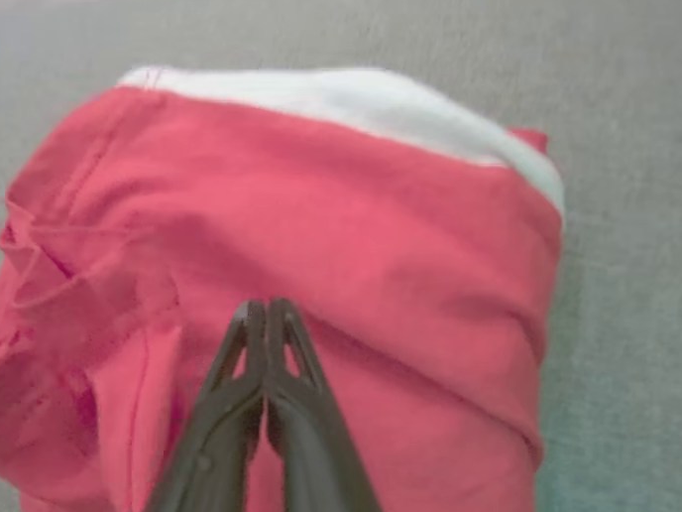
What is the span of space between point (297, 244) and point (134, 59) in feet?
0.727

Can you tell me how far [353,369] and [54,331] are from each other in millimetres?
73

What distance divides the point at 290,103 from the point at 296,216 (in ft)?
0.134

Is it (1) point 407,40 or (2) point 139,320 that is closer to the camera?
(2) point 139,320

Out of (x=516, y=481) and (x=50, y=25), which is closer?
(x=516, y=481)

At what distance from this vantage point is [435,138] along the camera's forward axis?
0.139m

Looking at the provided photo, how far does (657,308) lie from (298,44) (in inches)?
7.56

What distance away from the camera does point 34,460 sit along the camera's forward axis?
10.8 centimetres

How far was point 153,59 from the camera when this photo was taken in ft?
0.893

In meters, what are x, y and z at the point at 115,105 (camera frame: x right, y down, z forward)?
(-0.076, -0.051, 0.158)

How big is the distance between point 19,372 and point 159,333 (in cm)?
3.7

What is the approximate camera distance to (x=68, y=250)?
128mm

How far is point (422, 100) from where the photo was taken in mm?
142

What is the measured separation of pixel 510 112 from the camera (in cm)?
19.9

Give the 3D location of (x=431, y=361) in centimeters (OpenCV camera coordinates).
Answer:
(2.0, 2.4, 11.2)

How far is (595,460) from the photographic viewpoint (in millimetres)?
136

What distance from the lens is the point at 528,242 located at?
0.129 meters

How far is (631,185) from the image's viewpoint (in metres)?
0.175

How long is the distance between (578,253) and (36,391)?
16.1 centimetres

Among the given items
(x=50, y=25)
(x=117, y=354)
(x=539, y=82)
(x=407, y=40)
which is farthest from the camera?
(x=50, y=25)

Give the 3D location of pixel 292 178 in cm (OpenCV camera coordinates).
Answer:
(-1.4, -2.2, 13.6)

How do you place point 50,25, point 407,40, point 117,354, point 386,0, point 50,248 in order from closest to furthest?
point 117,354 → point 50,248 → point 407,40 → point 386,0 → point 50,25

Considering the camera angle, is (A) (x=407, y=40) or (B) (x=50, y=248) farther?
(A) (x=407, y=40)
